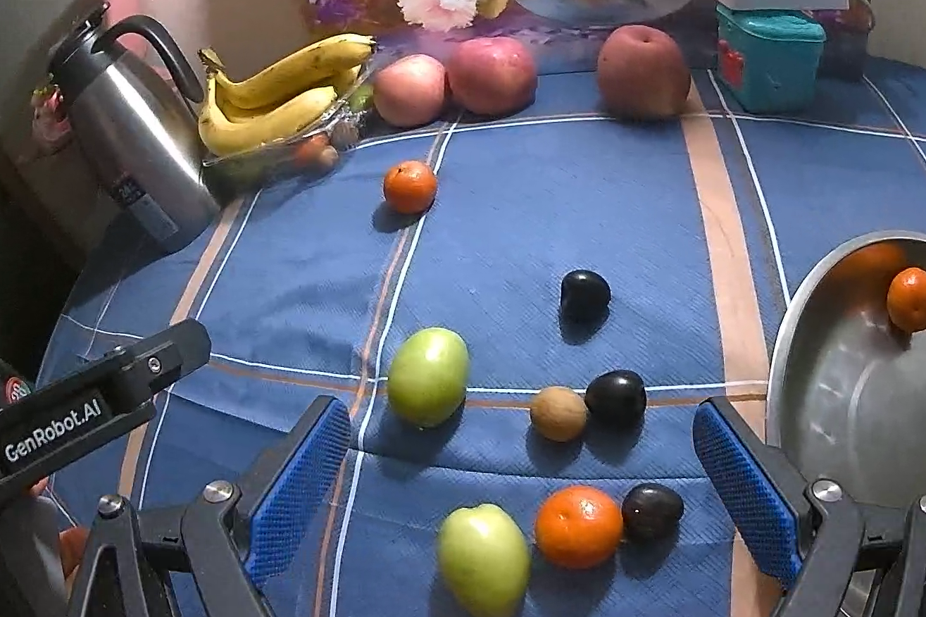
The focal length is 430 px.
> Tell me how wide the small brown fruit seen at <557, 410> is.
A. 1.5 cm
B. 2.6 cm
B.
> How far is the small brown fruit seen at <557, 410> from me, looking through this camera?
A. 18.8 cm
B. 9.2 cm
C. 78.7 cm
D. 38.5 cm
A.
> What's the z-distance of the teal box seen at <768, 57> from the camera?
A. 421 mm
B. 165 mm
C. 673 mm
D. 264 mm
D.
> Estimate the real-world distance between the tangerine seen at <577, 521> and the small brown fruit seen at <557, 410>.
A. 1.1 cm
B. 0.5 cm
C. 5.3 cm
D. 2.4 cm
C.
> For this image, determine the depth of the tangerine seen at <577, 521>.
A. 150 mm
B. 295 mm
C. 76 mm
A.
